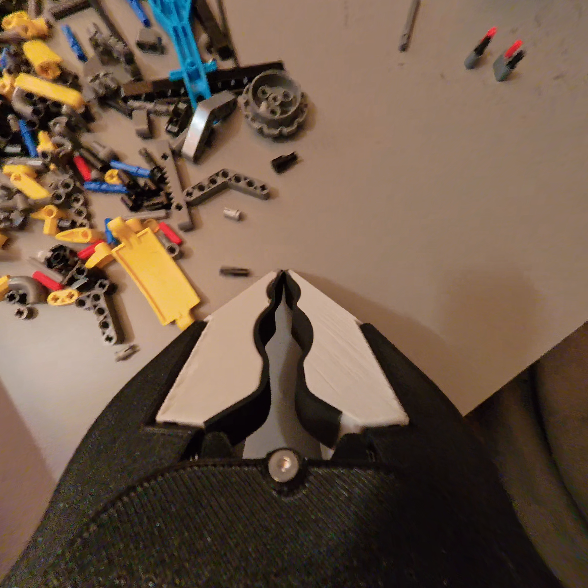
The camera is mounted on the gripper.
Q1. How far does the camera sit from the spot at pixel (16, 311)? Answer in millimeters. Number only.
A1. 139

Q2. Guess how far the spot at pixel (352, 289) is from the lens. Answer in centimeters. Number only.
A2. 16.1

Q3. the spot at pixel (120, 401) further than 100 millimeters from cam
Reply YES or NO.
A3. NO

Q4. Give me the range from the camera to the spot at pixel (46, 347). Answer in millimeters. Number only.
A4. 142

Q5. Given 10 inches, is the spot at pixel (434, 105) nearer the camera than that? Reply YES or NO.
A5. YES

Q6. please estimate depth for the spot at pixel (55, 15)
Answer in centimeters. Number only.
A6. 16.5

